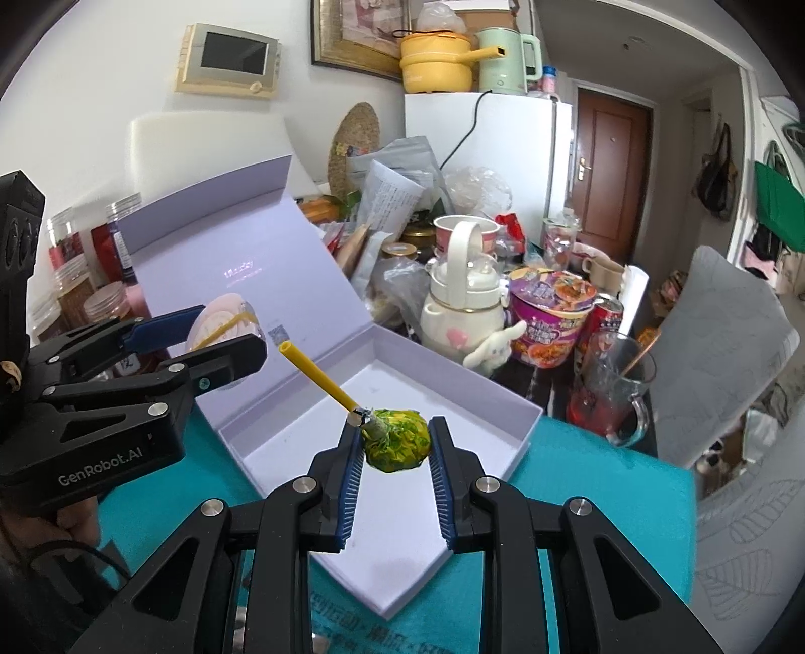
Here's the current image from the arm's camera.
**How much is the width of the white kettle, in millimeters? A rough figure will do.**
82 mm.

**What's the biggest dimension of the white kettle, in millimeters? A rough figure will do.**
146 mm.

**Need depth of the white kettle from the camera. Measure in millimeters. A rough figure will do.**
310 mm.

